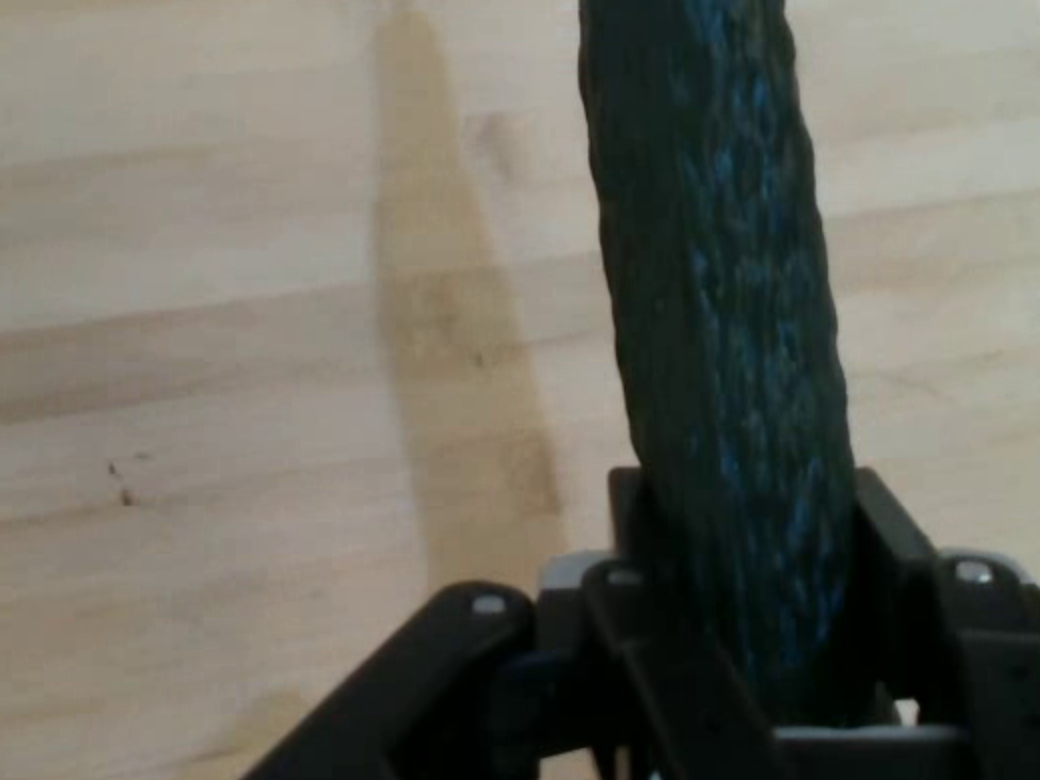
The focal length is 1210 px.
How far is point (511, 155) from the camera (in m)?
0.34
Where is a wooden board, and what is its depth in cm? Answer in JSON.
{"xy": [251, 351], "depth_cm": 31.2}
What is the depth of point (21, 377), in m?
0.30
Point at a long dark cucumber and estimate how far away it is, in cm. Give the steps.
Pixel: (713, 241)
Edges: (613, 300), (827, 270)
Size in the image = sqrt((827 - 613)**2 + (300 - 270)**2) = 216 px
True size ~ 2.8 cm
Depth = focal length * true size / size in the image = 1210 * 2.8 / 216 = 15.7 cm
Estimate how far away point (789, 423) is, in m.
0.15
